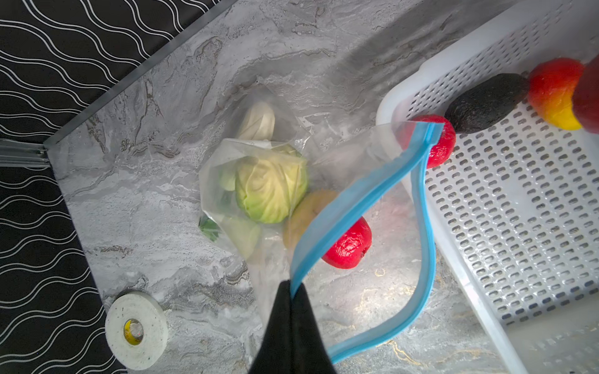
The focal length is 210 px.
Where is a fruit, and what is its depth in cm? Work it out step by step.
Location: (479, 108)
Opposite edges: (477, 85), (499, 120)
Apparent span = √((499 - 477)² + (120 - 85)²) = 41 px
True span ≈ 4.4 cm
Depth = focal length × true span / apparent span = 210 × 4.4 / 41 = 22.5 cm
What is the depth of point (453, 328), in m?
0.278
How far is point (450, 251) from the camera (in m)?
0.186
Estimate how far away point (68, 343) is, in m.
0.374
